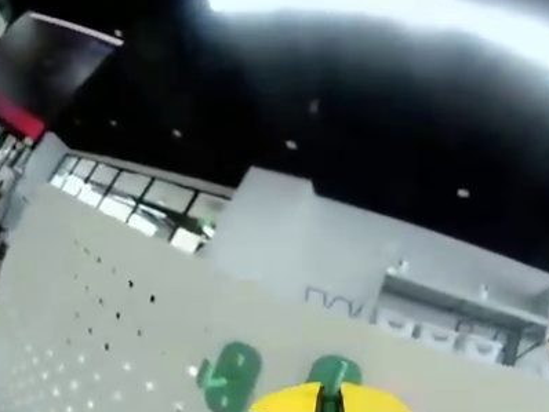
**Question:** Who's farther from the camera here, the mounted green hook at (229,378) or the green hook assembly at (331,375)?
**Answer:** The mounted green hook.

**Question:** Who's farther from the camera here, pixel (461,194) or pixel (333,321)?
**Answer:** Pixel (461,194).

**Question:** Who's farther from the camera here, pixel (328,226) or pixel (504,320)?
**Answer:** Pixel (328,226).

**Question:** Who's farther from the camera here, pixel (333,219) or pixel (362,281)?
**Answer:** Pixel (333,219).

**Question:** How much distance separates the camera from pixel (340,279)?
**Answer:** 2.53 metres.

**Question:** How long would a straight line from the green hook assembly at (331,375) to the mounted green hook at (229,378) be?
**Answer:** 0.06 metres.

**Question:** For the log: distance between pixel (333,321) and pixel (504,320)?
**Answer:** 2.49 metres.

